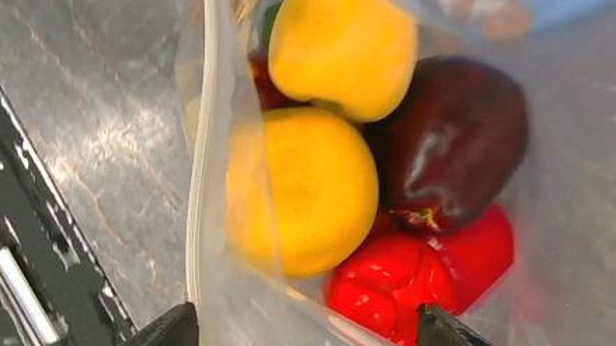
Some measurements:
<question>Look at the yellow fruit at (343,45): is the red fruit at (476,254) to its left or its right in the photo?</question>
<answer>right</answer>
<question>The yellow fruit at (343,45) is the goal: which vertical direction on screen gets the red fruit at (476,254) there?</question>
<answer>up</answer>
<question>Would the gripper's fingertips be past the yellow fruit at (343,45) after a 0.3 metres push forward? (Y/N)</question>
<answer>Y</answer>
